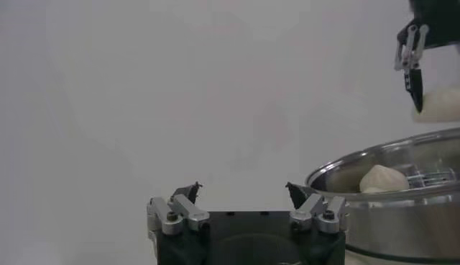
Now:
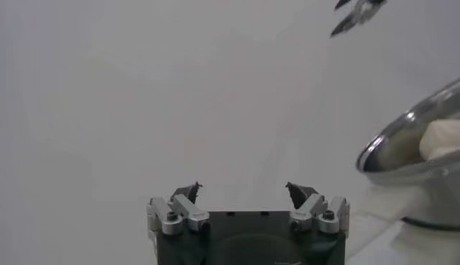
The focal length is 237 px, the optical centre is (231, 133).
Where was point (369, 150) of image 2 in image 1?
[321, 171]
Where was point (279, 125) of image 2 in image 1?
[253, 124]
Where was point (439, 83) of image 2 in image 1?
[394, 135]
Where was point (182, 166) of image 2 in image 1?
[151, 131]
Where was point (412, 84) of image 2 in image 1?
[374, 129]
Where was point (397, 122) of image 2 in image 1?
[352, 156]
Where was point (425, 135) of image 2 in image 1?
[368, 174]
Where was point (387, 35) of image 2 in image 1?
[370, 79]
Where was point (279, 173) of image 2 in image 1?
[238, 167]
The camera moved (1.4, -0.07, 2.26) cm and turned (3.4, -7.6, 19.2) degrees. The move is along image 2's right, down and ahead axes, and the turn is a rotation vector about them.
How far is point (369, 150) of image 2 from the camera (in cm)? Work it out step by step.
Same point in image 1: (321, 171)
Lens distortion: small
Without the rotation = (321, 171) rotated by (-3.4, 7.6, -19.2) degrees = (370, 149)
Parallax in x = 370 - 369 = 1 px, too small to triangulate
Depth ~ 37.8 cm
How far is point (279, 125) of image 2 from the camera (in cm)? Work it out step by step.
Same point in image 1: (253, 124)
Lens distortion: small
Without the rotation = (253, 124) rotated by (-3.4, 7.6, -19.2) degrees = (283, 126)
Parallax in x = 283 - 279 = 4 px, too small to triangulate
Depth ~ 60.4 cm
